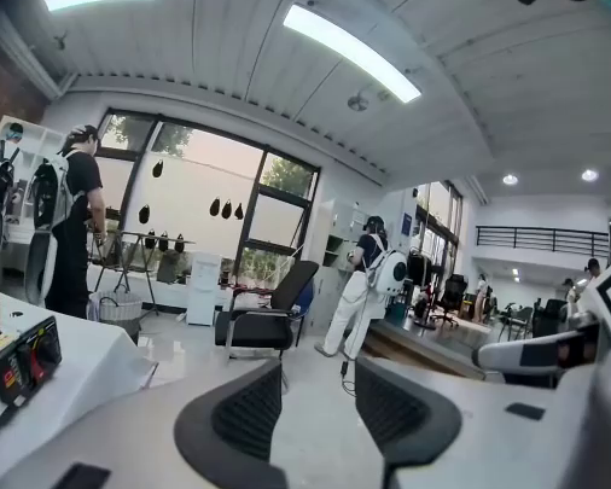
Could you tell me how far apart point 477,182 and point 286,353 really are (m)?
I get 7.87 metres.
Compute the depth of point 395,354 in camera coordinates. [m]
It's 1.83 metres away.
Given point 286,353 and point 419,292, return the one farther from the camera.
Point 419,292 is the farther one.
Estimate, in the real 3D scene, the distance from point 187,170 to point 395,354. [m]
It's about 3.78 metres.
Depth comparison between point 460,325 and point 477,182: which is farther?
Point 477,182 is farther.
